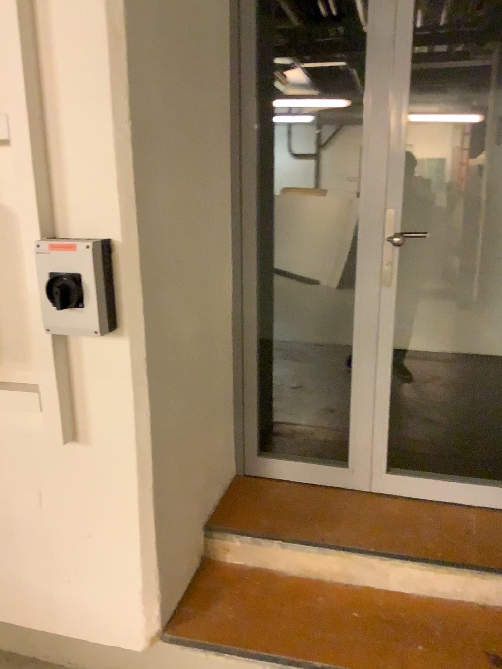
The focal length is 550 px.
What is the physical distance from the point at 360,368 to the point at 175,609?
3.58ft

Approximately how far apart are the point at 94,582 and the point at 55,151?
4.19 ft

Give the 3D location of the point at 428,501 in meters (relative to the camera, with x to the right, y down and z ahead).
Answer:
(0.72, 0.70, 2.23)

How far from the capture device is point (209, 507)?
7.08ft

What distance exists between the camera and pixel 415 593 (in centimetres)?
189

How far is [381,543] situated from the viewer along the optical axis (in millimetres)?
1969

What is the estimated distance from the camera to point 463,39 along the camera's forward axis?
3707 millimetres

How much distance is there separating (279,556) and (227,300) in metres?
0.98

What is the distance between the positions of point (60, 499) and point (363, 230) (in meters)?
1.36

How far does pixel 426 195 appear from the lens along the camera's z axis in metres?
4.02

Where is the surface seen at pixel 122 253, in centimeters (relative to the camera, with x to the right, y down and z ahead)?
(-33, -19, 142)

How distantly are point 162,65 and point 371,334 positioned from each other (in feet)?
3.93

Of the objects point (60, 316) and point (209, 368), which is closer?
point (60, 316)

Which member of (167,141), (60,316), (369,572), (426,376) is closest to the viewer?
(60,316)

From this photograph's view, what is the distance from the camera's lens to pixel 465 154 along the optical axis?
12.7 feet

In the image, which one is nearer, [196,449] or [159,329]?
[159,329]

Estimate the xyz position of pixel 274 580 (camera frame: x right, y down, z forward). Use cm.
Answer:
(9, 89, 195)

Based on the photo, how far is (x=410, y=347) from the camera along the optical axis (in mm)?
4340

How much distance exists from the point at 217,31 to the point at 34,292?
110cm

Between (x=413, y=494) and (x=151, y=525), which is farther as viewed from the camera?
(x=413, y=494)

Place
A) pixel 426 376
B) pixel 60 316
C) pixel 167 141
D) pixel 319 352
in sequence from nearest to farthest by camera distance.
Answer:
pixel 60 316 → pixel 167 141 → pixel 426 376 → pixel 319 352

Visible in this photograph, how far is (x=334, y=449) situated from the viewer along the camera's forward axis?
2.66 m

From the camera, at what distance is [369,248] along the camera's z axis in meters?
2.02
